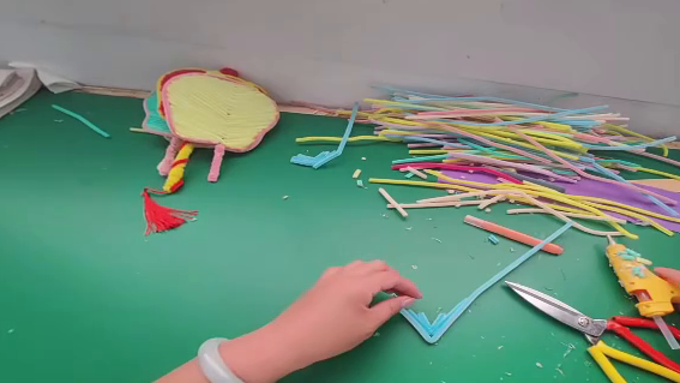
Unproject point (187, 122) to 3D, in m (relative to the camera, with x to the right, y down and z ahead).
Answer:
(-0.183, -0.111, 0.543)

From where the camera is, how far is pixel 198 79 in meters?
0.564

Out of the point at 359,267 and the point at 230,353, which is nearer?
the point at 230,353

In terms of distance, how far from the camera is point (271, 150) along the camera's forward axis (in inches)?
22.35

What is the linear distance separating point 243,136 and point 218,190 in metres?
0.110

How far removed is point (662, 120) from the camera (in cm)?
54.1

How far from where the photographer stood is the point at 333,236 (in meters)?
0.442

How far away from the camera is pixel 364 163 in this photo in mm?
528

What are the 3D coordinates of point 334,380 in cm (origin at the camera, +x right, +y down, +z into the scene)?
(-0.5, 21.4, 31.2)

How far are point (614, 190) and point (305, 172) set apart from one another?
414 mm

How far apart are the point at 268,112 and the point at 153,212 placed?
9.25 inches

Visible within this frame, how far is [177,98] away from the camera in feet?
1.796

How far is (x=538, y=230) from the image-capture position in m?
0.405

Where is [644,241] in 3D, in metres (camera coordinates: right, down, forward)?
(0.366, 0.078, 0.383)

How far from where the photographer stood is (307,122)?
62.1 centimetres

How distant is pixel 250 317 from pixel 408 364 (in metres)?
0.181

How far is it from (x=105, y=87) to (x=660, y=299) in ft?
2.823

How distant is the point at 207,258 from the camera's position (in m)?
0.435

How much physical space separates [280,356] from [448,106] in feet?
1.507
